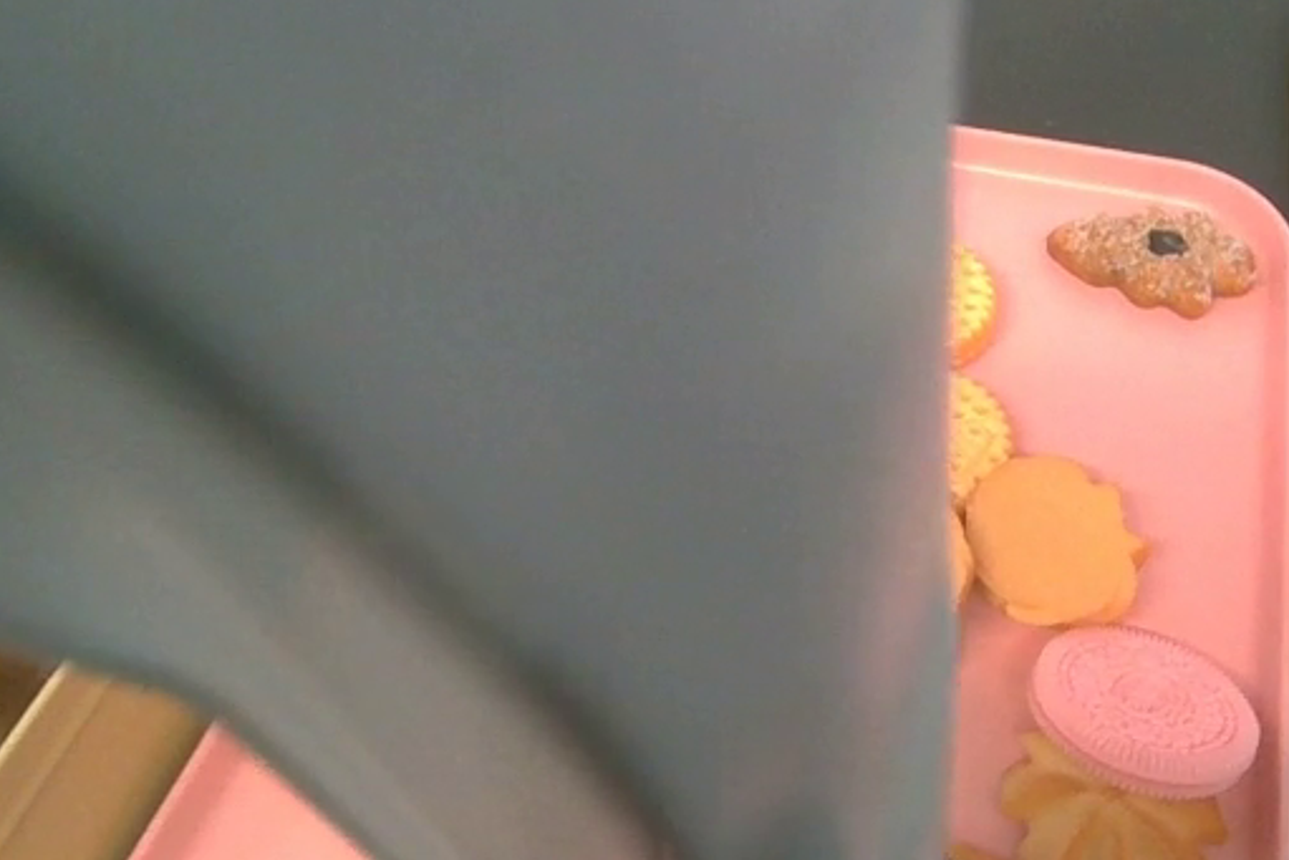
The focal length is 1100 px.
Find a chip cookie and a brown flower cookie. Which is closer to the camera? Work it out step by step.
Chip cookie: pixel (1055, 548), depth ≈ 24.3 cm
Brown flower cookie: pixel (1159, 255), depth ≈ 30.7 cm
Depths: 24.3 < 30.7
Answer: chip cookie
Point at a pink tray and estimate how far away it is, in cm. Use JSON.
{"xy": [1143, 394], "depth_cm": 28.6}
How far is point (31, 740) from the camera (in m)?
0.196
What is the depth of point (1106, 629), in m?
0.237
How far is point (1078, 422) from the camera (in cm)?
28.2
